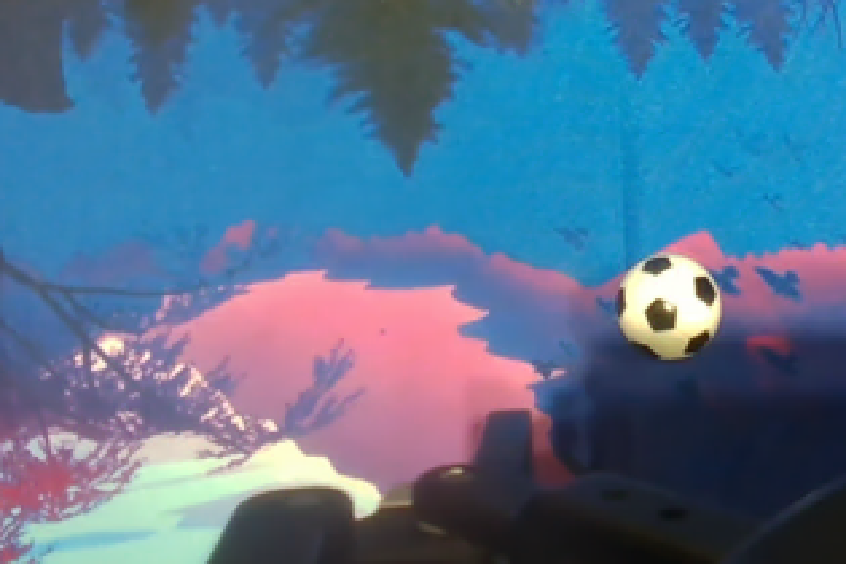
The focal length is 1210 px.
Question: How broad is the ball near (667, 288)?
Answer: about 0.034m

